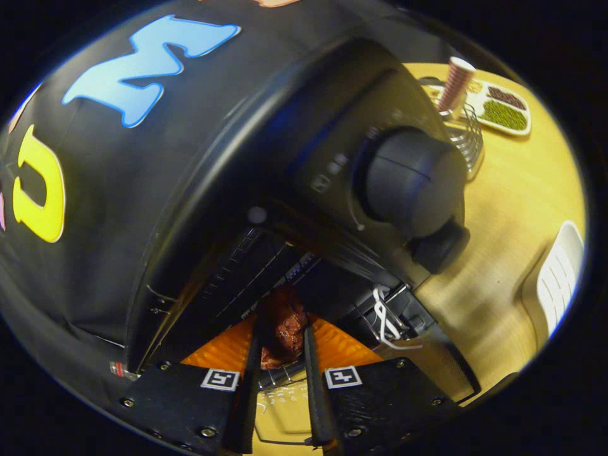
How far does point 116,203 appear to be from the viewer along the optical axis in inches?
10.91

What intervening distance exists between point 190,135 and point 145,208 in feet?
0.614

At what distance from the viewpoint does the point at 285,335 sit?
102 mm

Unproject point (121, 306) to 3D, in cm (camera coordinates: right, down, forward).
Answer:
(-45.1, 22.6, 31.5)

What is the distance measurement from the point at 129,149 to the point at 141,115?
3.19 inches

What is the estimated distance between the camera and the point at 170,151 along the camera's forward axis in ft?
0.959

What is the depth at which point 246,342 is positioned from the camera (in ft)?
0.295

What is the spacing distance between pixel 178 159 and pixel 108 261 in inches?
12.75

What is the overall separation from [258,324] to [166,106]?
416mm

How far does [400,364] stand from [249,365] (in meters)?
0.068

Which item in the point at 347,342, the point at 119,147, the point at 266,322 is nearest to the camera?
the point at 347,342

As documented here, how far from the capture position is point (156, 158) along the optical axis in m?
0.286

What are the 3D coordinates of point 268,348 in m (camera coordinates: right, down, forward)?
(-0.019, 0.082, 0.100)

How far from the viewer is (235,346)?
8.5 centimetres

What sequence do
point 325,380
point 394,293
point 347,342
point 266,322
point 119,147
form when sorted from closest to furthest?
1. point 325,380
2. point 347,342
3. point 266,322
4. point 394,293
5. point 119,147

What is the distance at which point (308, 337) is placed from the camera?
96 millimetres

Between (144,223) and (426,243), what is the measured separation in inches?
18.15

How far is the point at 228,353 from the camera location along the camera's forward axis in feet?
0.251

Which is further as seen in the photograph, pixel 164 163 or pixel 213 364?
pixel 164 163

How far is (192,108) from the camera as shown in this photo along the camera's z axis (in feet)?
0.881

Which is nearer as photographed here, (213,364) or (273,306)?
(213,364)

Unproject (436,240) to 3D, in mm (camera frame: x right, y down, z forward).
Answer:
(74, 8, 95)

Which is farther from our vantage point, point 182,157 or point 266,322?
point 182,157
